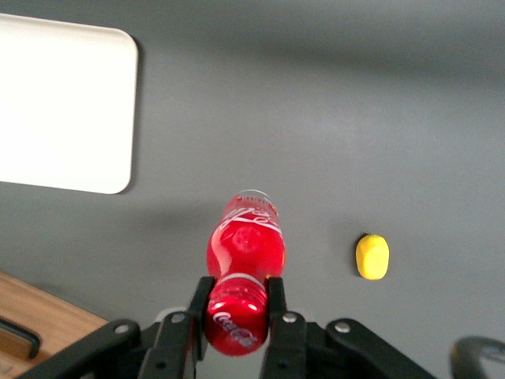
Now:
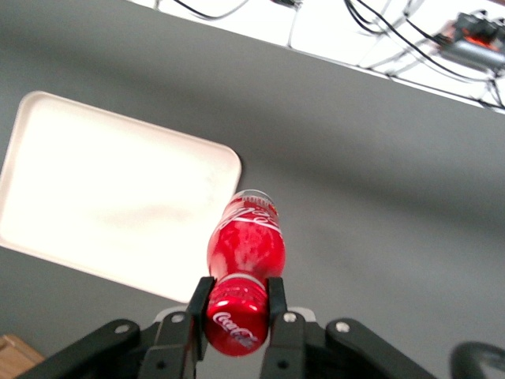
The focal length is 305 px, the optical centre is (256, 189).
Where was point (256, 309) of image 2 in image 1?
moved
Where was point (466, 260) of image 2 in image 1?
[378, 105]
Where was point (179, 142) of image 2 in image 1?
[68, 32]
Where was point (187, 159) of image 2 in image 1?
[80, 48]
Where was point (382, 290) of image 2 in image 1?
[300, 150]
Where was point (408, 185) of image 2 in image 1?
[309, 38]
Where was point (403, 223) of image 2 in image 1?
[310, 78]
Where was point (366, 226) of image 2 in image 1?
[273, 87]
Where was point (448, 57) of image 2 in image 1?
out of view
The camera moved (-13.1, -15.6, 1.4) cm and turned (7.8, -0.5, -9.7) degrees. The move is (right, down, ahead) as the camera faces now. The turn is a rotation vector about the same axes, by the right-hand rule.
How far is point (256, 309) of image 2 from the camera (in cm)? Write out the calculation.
In image 1: it moved, so can't triangulate
Depth: about 11.6 cm
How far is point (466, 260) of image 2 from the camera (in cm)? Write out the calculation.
In image 1: (378, 105)
Lens distortion: small
With the camera's turn undone = (378, 105) rotated by (-7.8, 0.5, 9.7) degrees = (387, 169)
Disparity in y = 169 - 260 = -91 px
Pixels from centre = 169 - 189 = -20 px
Depth = (focal length * move down - pixels from centre * move ahead) / disparity = (305 * (-15.6) - (-20) * 1.4) / (-91) = (-4758 - (-28)) / (-91) = -4730 / (-91) = 52.0 cm
